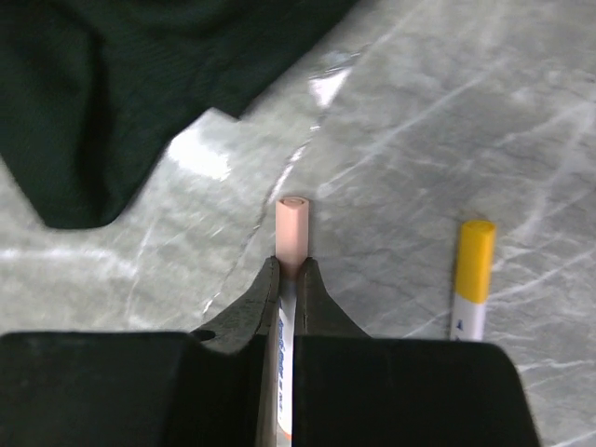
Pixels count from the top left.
The camera sees the spot at pixel (x=475, y=39) at a depth of 11.6 centimetres.
The spot at pixel (x=233, y=81) sits 11.1 centimetres from the camera.
Taking depth into account, the spot at pixel (x=475, y=39) and the spot at pixel (x=170, y=48) are 9.5 centimetres apart.
Looking through the camera, the spot at pixel (x=377, y=264) is about 15.0 centimetres away.
In this image, the depth of the spot at pixel (x=433, y=33) is roughly 11.6 centimetres.
